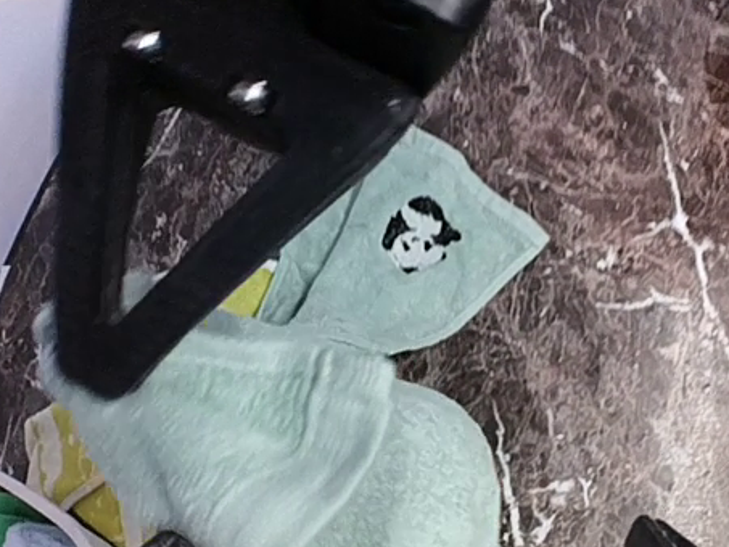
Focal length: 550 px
Judging by eye, the spot at pixel [298, 282] is 383 mm from the camera.
Comparing the spot at pixel [387, 208] with the spot at pixel [383, 454], the nearer to the camera is the spot at pixel [383, 454].
The scene depth at the spot at pixel [383, 423] is 105 mm.
The photo places the spot at pixel [214, 5] at a depth of 79 mm.
